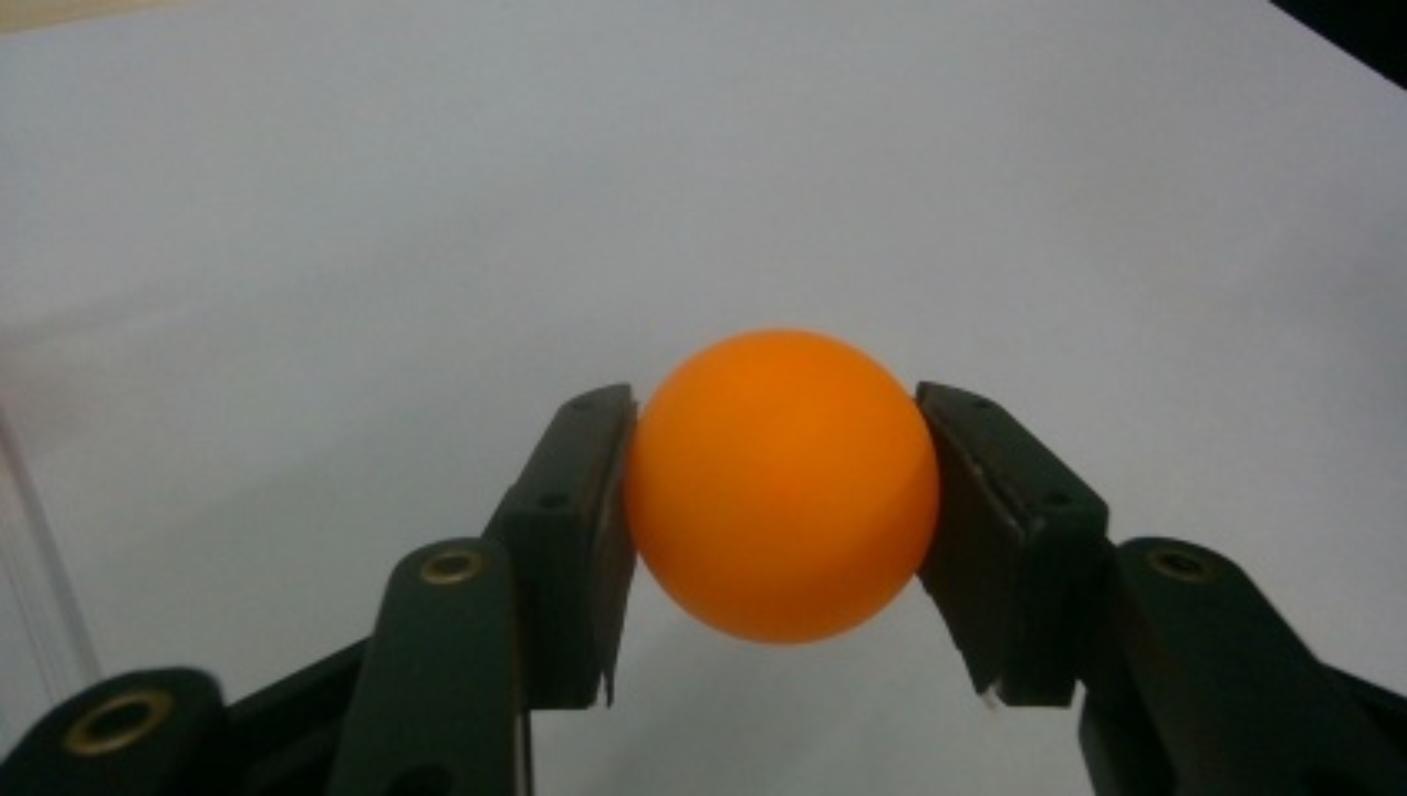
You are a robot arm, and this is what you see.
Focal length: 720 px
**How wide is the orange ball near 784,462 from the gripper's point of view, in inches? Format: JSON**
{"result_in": 1.4}

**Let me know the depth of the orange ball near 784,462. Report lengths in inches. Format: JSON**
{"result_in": 2.7}

